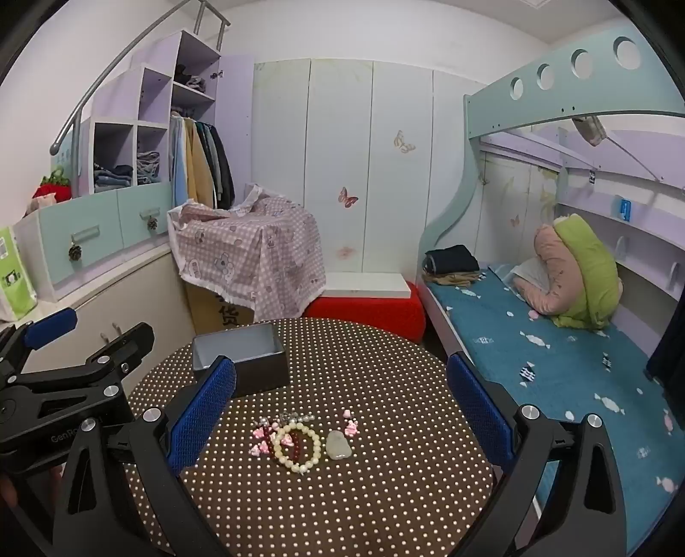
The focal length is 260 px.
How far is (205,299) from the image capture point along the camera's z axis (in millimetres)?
1110

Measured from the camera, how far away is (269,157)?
151.8 centimetres

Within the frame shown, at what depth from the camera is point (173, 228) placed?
0.972 meters

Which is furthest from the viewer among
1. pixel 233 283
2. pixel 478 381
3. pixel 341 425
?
pixel 233 283

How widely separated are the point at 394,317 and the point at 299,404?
3.959ft

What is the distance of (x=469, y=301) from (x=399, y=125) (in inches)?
44.86

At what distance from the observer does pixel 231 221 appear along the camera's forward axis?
42.49 inches

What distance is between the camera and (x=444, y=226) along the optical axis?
1.623 metres

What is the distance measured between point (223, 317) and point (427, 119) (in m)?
1.646

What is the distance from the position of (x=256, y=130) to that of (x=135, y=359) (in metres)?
1.745

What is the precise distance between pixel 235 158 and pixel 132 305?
1.127 meters

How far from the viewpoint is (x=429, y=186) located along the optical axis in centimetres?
155.5

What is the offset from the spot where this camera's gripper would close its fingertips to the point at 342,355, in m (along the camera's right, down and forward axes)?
(0.009, 0.090, 0.343)

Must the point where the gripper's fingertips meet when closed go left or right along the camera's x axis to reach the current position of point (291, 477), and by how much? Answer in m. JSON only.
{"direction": "left", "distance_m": 0.055}

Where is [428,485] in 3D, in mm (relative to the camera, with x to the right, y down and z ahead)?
(106, 230, 230)

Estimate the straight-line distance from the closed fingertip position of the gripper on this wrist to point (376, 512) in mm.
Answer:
221

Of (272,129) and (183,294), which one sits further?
(272,129)

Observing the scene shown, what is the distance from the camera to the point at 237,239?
0.957 meters

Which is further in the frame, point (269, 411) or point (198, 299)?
point (198, 299)

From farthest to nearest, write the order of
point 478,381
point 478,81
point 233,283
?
point 478,81, point 233,283, point 478,381

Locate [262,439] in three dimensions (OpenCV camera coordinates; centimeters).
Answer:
(-9.8, 20.1, 29.5)

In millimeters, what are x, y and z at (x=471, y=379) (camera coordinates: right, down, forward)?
(50, 35, 85)

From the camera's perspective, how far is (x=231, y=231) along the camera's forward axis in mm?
960

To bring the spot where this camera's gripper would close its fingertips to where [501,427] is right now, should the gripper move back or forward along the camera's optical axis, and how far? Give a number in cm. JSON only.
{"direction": "back", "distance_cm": 6.8}

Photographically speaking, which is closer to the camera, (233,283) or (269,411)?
(269,411)

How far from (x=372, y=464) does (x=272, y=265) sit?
2.781 ft

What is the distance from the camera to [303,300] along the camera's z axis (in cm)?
141.6
